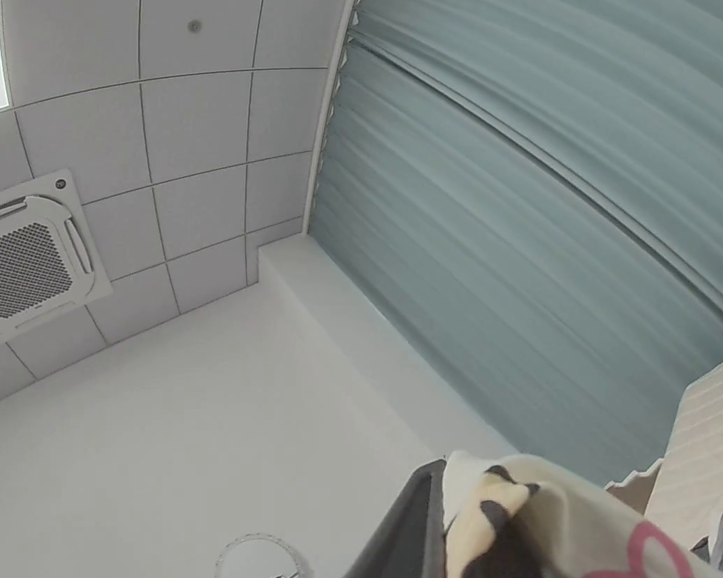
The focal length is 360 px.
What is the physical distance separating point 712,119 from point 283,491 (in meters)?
2.785

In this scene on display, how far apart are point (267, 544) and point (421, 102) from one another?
2578mm

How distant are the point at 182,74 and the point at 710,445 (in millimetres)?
2553

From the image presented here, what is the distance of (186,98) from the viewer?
1715 millimetres

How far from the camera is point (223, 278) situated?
2.887 metres

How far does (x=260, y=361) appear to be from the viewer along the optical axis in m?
2.680

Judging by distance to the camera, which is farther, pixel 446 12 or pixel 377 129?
pixel 377 129

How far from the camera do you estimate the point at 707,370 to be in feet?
3.362

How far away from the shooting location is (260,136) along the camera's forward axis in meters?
2.190

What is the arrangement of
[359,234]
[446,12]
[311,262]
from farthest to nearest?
[311,262] > [359,234] > [446,12]

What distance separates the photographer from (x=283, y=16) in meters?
1.674

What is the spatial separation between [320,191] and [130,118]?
1442mm

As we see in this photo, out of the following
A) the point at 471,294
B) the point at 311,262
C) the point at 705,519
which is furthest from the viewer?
the point at 311,262

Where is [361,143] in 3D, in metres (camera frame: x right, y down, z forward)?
(-0.021, -0.911, 2.193)

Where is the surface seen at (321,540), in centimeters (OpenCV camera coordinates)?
(-29.2, 148.3, 193.2)

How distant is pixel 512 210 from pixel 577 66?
2.264 ft

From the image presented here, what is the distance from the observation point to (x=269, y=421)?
2388mm

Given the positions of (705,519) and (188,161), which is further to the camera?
(188,161)

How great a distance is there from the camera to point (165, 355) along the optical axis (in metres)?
2.555

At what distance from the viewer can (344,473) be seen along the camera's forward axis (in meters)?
2.229

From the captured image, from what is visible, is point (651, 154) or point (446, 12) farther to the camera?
point (446, 12)

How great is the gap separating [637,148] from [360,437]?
2.310 metres

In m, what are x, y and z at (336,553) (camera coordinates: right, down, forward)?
(-0.211, 1.553, 1.895)
